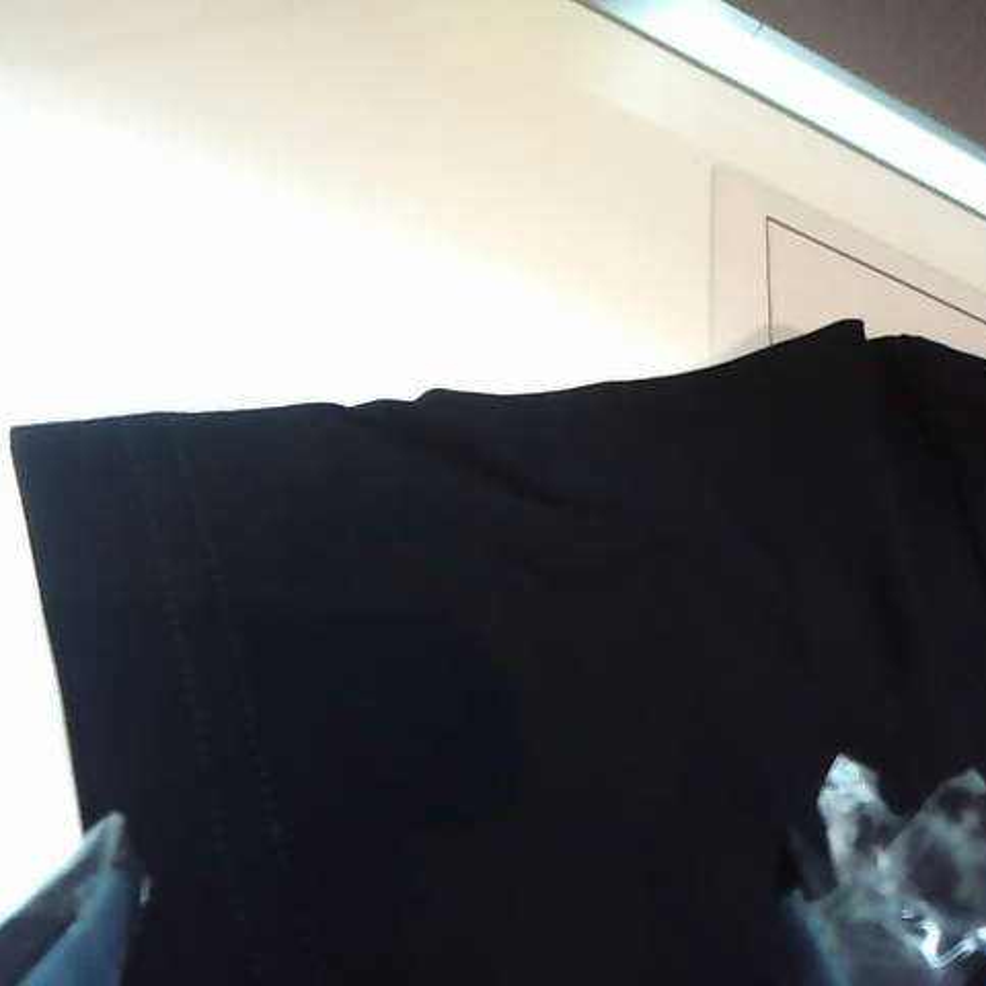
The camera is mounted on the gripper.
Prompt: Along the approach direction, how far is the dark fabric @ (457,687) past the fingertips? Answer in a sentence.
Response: Along the tool axis, the dark fabric @ (457,687) sits beyond the tool tip by 4.1 centimeters.

